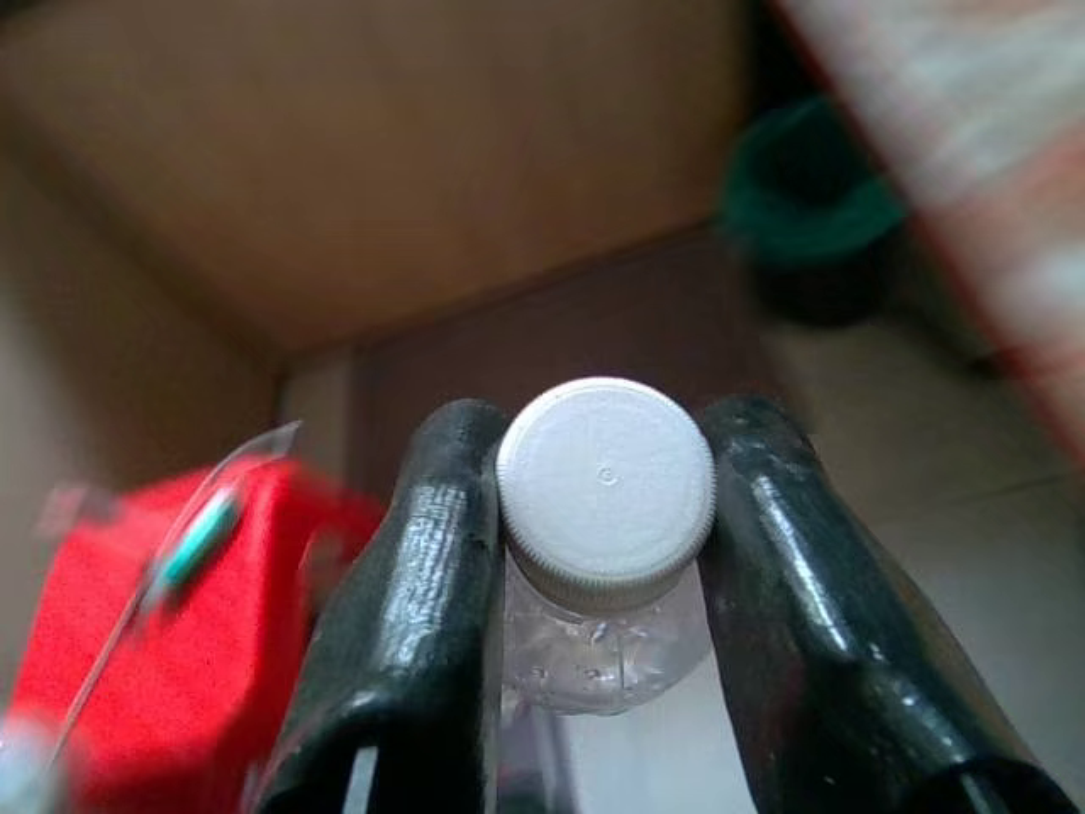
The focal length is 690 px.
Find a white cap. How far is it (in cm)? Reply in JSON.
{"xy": [604, 465], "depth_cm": 8.3}
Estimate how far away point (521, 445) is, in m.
0.085
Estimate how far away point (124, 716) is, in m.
0.610
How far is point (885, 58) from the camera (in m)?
0.321
